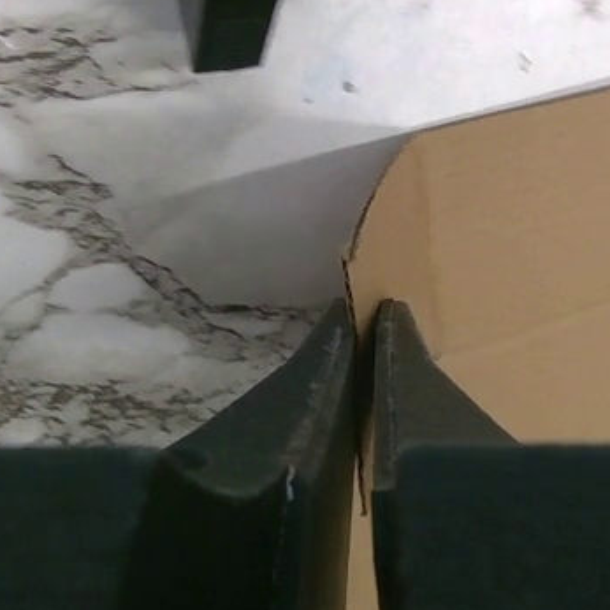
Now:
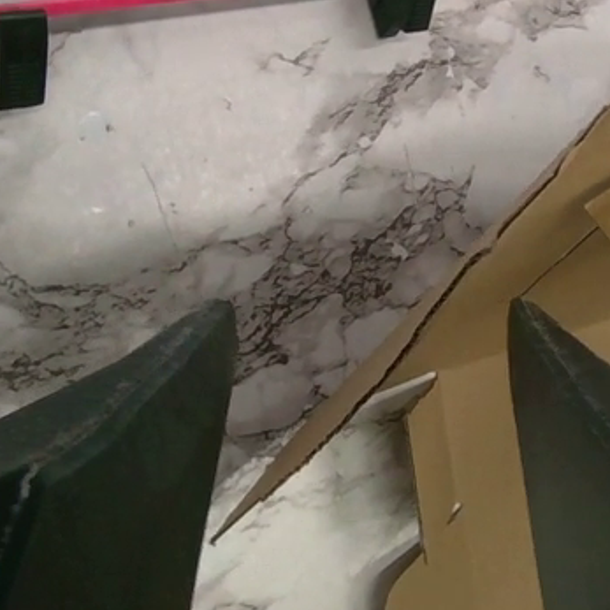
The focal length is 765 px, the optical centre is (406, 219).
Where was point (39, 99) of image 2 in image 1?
[254, 57]
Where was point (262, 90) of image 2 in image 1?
[578, 44]
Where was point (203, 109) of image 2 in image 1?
[486, 68]
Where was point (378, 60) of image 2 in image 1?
out of view
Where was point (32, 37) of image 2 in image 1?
out of view
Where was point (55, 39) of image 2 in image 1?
out of view
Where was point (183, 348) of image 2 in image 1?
on the gripper
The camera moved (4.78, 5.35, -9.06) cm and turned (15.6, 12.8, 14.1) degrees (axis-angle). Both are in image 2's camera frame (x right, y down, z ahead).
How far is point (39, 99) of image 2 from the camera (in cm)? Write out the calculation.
Same point in image 1: (254, 57)
Lens distortion: small
With the camera's turn undone = (254, 57) rotated by (-15.6, -12.8, -14.1) degrees = (57, 329)
Disparity in y = 329 - 99 = 230 px
Pixels from centre = 329 - 219 = 110 px
Depth = (focal length × move down - pixels from centre × move ahead) / disparity = (765 × 5.35 - 110 × (-9.06)) / 230 = (4092.75 - (-996.6)) / 230 = 5089.35 / 230 = 22.1 cm
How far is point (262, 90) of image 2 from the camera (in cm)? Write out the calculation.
Same point in image 1: (578, 44)
Lens distortion: small
With the camera's turn undone = (578, 44) rotated by (-15.6, -12.8, -14.1) degrees = (382, 241)
Disparity in y = 241 - 90 = 151 px
Pixels from centre = 241 - 219 = 22 px
Depth = (focal length × move down - pixels from centre × move ahead) / disparity = (765 × 5.35 - 22 × (-9.06)) / 151 = (4092.75 - (-199.32)) / 151 = 4292.07 / 151 = 28.4 cm
